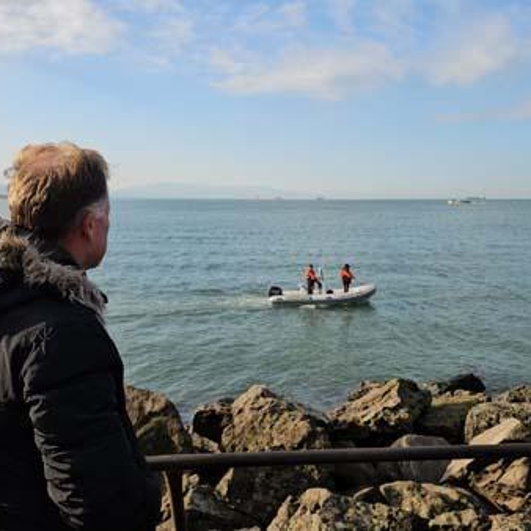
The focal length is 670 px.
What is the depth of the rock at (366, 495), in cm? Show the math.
Edge pixels: (352, 496), (382, 495)
Actual size ≈ 21.9 cm
Apparent size = √((382 − 352)² + (496 − 495)²) = 30 px
Distance = focal length × actual size ÷ apparent size = 670 × 21.9 ÷ 30 = 489.1 cm
